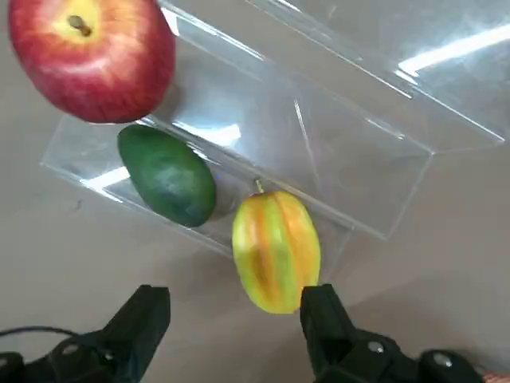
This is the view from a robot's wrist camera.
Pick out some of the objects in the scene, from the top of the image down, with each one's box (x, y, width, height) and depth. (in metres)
1. red apple: [9, 0, 166, 123]; 0.144 m
2. clear plastic stepped shelf: [248, 0, 262, 144]; 0.329 m
3. clear plastic stepped shelf: [43, 2, 392, 270]; 0.313 m
4. green avocado: [118, 124, 98, 103]; 0.229 m

